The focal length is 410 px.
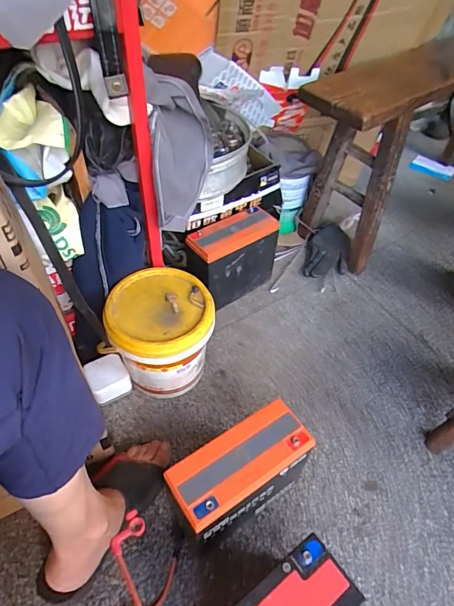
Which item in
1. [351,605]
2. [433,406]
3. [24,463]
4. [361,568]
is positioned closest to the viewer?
[24,463]

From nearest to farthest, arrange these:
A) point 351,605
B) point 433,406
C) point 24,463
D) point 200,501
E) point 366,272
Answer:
point 24,463, point 351,605, point 200,501, point 433,406, point 366,272

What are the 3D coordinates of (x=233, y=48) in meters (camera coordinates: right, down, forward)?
(0.013, -0.507, 0.810)

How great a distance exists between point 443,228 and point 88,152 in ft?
3.26

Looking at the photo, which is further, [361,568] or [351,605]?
[361,568]

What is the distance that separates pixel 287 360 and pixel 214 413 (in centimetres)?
18.3

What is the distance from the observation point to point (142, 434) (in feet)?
2.22

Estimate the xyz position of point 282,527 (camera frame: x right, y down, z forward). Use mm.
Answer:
(82, 329, 597)

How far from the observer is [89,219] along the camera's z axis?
0.62m

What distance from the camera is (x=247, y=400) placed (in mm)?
733

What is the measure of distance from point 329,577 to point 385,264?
0.77 metres

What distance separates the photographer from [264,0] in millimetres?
720

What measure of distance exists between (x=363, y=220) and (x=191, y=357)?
497 mm

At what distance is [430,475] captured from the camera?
658 millimetres

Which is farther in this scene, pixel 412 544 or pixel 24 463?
pixel 412 544

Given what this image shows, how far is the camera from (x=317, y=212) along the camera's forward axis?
0.98 meters

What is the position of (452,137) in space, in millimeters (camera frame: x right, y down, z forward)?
(771, -564, 1389)

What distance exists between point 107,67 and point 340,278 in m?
0.65

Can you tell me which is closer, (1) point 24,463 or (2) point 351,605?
(1) point 24,463

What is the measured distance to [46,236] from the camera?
1.852 ft

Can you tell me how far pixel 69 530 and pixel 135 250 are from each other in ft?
1.33

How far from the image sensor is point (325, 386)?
0.76 meters

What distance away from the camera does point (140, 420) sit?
695 mm
